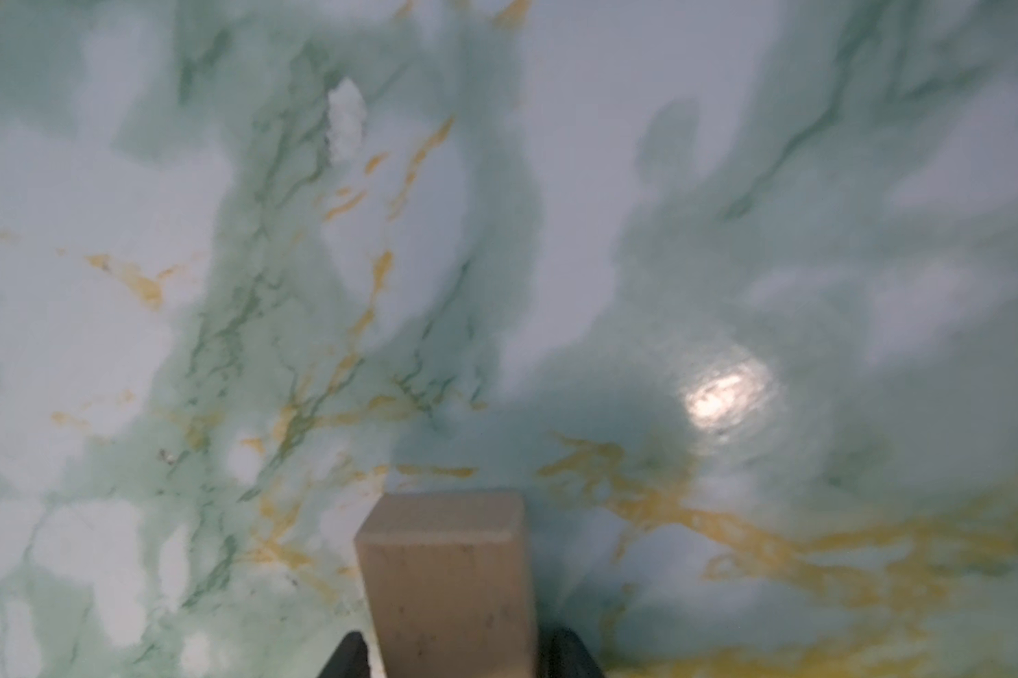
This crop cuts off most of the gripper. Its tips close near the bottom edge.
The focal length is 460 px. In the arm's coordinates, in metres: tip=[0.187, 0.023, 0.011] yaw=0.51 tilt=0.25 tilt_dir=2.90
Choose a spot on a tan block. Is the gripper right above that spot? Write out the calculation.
Tan block: at (443, 549)
Going straight down, the gripper lands at: (450, 658)
Offset right in the image ≈ 0.000 m
Offset up in the image ≈ 0.033 m
Image right, in the arm's axes = (cos(yaw), sin(yaw)) = (cos(0.51), sin(0.51)) = (0.873, 0.488)
Image up, in the arm's axes = (-sin(yaw), cos(yaw)) = (-0.488, 0.873)
Move = offset right · image right + offset up · image up = 0.000 · (0.873, 0.488) + 0.033 · (-0.488, 0.873) = (-0.016, 0.029) m
Goal = tip + move = (0.187, 0.023) + (-0.016, 0.029) = (0.171, 0.052) m
Distance to move = √((-0.016)² + 0.029²) = 0.033 m
Lined up (within 0.02 m)? 0.033 ≥ 0.02, so no
